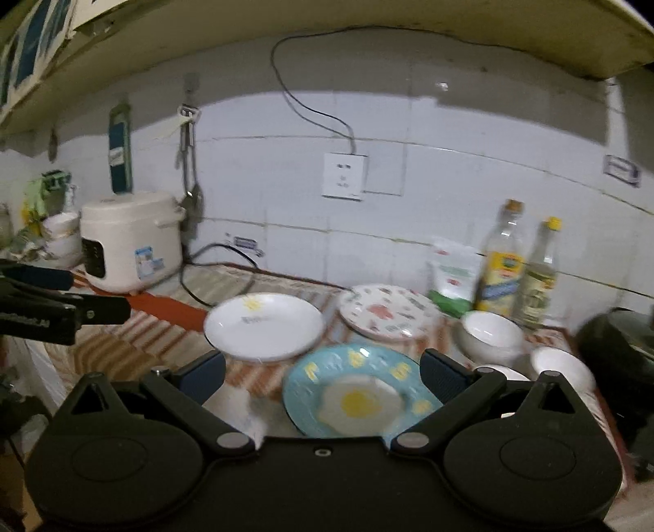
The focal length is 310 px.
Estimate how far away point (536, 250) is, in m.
0.510
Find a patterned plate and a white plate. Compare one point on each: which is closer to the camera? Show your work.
Patterned plate: at (348, 390), depth ≈ 39.9 cm
White plate: at (253, 327), depth ≈ 52.4 cm
Compare the depths: 39.9 < 52.4
Closer to the camera: patterned plate
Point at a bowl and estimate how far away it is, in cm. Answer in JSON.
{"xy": [505, 339], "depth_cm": 46.8}
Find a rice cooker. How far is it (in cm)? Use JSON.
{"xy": [130, 233], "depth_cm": 54.5}
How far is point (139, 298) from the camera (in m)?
0.598
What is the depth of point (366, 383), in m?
0.410
